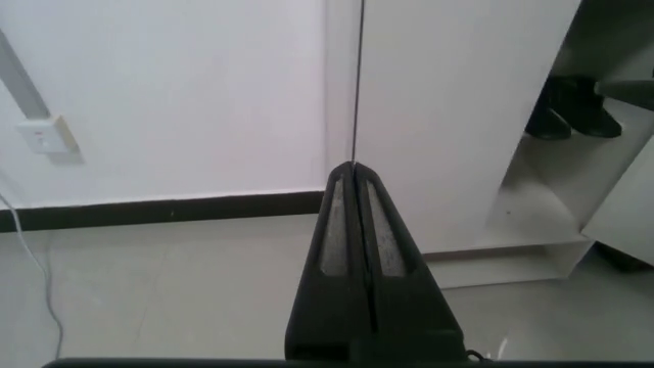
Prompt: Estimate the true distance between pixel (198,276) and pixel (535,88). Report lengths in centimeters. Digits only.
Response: 76.4

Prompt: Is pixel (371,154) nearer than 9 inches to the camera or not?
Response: No.

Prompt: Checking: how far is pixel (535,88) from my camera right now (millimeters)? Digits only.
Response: 470

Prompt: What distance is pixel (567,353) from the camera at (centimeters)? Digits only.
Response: 67.3

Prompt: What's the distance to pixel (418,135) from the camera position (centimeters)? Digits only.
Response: 49.5

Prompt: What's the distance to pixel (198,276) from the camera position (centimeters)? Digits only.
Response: 78.5

